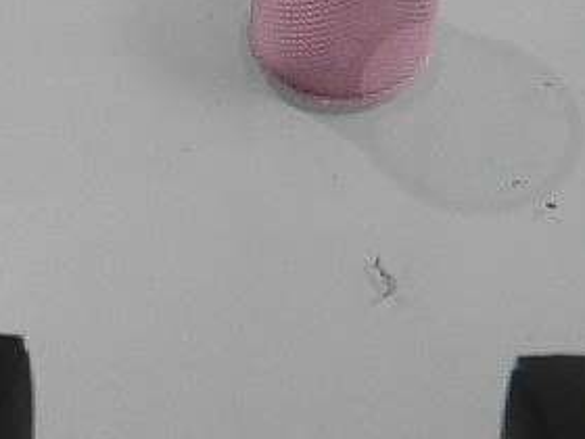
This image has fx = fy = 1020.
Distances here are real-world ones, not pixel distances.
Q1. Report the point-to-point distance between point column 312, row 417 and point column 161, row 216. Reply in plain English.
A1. The distance separating point column 312, row 417 and point column 161, row 216 is roughly 9.9 centimeters.

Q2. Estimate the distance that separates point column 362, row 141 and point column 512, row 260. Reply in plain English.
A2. The real-world distance between point column 362, row 141 and point column 512, row 260 is approximately 7.8 centimeters.

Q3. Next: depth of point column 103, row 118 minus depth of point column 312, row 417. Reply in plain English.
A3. Along the optical axis, point column 103, row 118 lies beyond point column 312, row 417 by 6.4 centimeters.

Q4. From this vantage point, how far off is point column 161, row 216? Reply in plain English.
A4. Point column 161, row 216 is at a depth of 40.1 centimeters.

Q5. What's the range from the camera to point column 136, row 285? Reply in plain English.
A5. In this image, the depth of point column 136, row 285 is roughly 38.5 centimeters.

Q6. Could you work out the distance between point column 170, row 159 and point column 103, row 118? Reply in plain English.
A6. A string stretched from point column 170, row 159 to point column 103, row 118 would measure 3.6 centimeters.

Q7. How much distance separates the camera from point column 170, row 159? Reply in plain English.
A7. From the viewpoint of this photo, point column 170, row 159 is 41.5 centimeters away.

